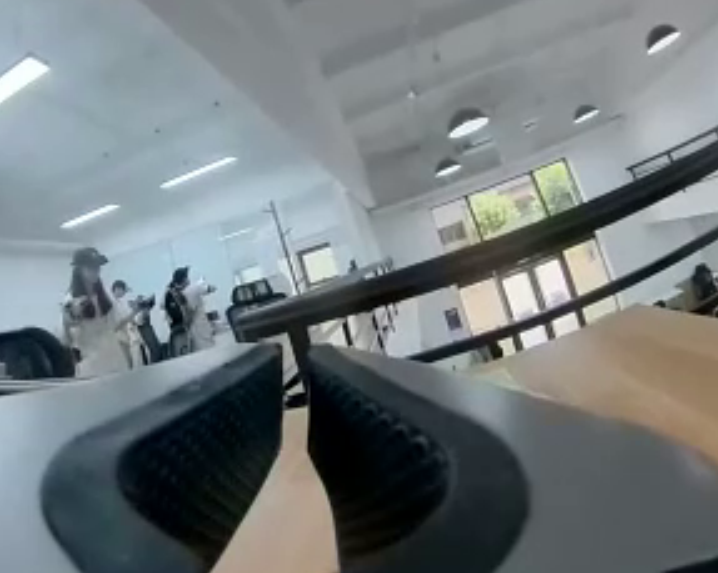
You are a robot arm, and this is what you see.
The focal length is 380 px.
Which is farther out, pixel (46, 223) or pixel (556, 286)?
A) pixel (556, 286)
B) pixel (46, 223)
A
Which is farther out, pixel (601, 384) or pixel (476, 13)?
A) pixel (476, 13)
B) pixel (601, 384)
A
Which is farther out, pixel (404, 346) or pixel (143, 176)?
A) pixel (143, 176)
B) pixel (404, 346)
A
What depth does the camera see pixel (81, 201) at?
A) 10.28 m
B) 3.14 m
C) 5.68 m
D) 1.74 m
C
Roughly how far is pixel (404, 346) from pixel (46, 223) in the actual scene?
A) 11.74 m
B) 6.44 m
B
Could you work out the distance between pixel (143, 176) and pixel (81, 201)?
A) 1.35 m
B) 2.61 m
A
